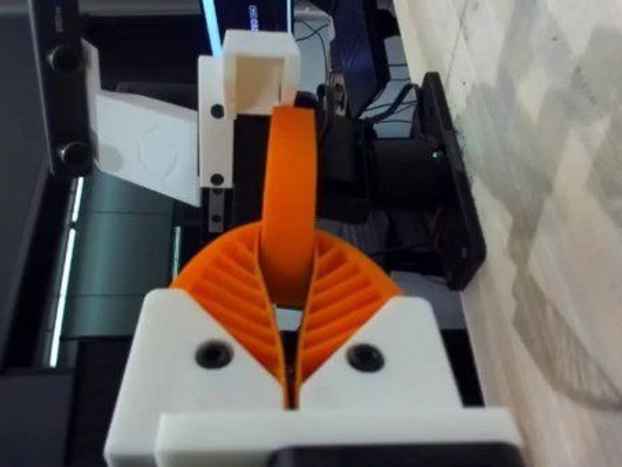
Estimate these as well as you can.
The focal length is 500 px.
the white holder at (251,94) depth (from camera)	22 cm
